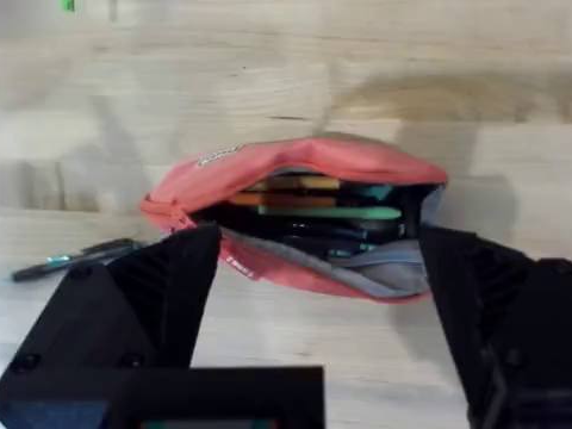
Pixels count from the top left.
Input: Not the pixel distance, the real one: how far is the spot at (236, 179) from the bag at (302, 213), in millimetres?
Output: 70
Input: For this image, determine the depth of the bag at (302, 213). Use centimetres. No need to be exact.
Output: 34
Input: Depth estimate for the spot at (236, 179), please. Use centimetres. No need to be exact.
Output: 29
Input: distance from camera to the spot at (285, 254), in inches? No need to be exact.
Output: 12
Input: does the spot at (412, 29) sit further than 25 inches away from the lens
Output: no
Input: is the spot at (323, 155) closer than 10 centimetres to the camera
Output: no
